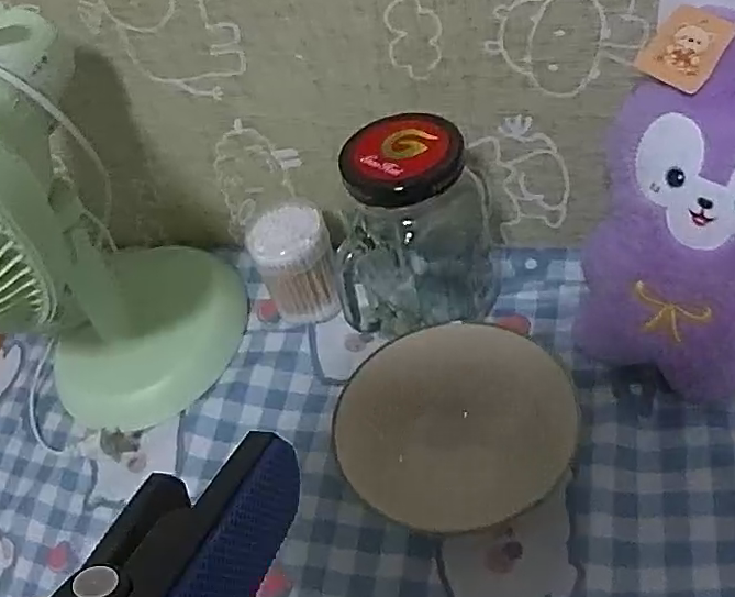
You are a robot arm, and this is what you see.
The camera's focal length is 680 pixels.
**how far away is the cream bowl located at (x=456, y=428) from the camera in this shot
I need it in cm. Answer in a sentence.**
The camera sees the cream bowl located at (x=456, y=428) at a depth of 37.0 cm.

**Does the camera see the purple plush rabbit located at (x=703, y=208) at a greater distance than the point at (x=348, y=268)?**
No.

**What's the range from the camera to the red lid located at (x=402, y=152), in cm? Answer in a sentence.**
The red lid located at (x=402, y=152) has a depth from the camera of 36.8 cm.

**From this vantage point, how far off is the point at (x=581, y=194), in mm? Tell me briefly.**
The point at (x=581, y=194) sits 435 mm from the camera.

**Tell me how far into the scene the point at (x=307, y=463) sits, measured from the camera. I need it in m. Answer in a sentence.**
The estimated depth of the point at (x=307, y=463) from the camera is 0.412 m.

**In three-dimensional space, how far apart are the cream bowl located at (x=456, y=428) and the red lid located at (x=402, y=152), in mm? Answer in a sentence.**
distance from the cream bowl located at (x=456, y=428) to the red lid located at (x=402, y=152) is roughly 155 mm

